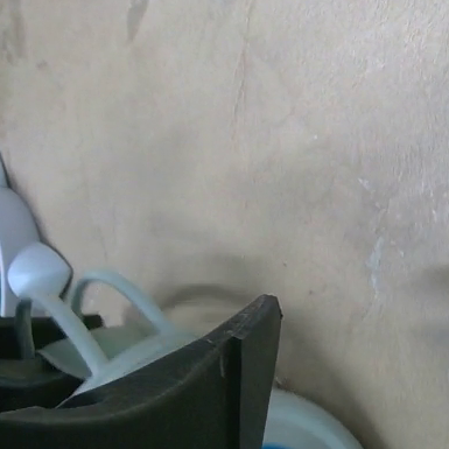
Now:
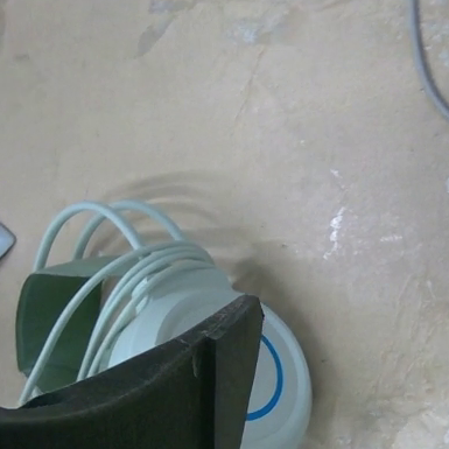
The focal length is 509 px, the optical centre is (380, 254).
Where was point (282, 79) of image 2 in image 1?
[280, 44]
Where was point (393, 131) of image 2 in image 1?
[444, 106]
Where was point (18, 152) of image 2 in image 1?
[57, 174]
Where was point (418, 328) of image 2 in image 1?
out of view
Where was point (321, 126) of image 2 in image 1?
[338, 110]
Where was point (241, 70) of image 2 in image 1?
[232, 39]
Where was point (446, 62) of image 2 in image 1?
out of view
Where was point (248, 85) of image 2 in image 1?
[243, 60]
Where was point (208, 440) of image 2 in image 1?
on the gripper
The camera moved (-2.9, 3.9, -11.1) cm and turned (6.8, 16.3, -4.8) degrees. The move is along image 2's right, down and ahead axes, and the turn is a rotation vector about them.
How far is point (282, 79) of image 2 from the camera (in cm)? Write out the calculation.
Match in image 1: (280, 44)
Lens distortion: small
With the camera's turn undone = (280, 44) rotated by (-6.8, -16.3, 4.8) degrees = (142, 81)
Shift in x = 142 − 282 = -140 px
Pixels from centre = 142 − 380 = -238 px
Depth = (focal length × move right − pixels from centre × move ahead) ÷ shift = (509 × (-2.9) − (-238) × (-11.1)) ÷ (-140) = (-1476.1 − 2641.8) ÷ (-140) = -4117.9 ÷ (-140) = 29.4 cm
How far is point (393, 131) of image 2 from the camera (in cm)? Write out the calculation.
Match in image 1: (444, 106)
Lens distortion: small
With the camera's turn undone = (444, 106) rotated by (-6.8, -16.3, 4.8) degrees = (308, 169)
Shift in x = 308 − 393 = -85 px
Pixels from centre = 308 − 380 = -72 px
Depth = (focal length × move right − pixels from centre × move ahead) ÷ shift = (509 × (-2.9) − (-72) × (-11.1)) ÷ (-85) = (-1476.1 − 799.2) ÷ (-85) = -2275.3 ÷ (-85) = 26.8 cm
